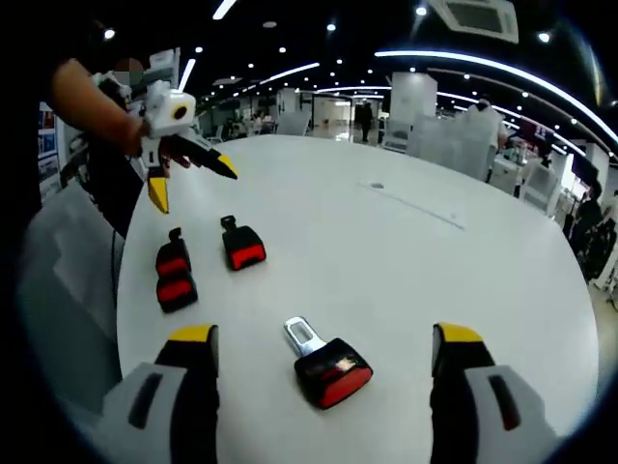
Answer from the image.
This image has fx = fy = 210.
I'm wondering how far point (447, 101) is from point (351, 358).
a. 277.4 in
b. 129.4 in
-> a
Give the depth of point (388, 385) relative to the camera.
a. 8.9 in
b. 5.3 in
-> b
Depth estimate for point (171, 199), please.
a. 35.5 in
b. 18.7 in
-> b
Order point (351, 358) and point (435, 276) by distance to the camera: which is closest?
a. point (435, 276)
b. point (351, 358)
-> b
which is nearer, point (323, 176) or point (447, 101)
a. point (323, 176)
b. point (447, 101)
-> a
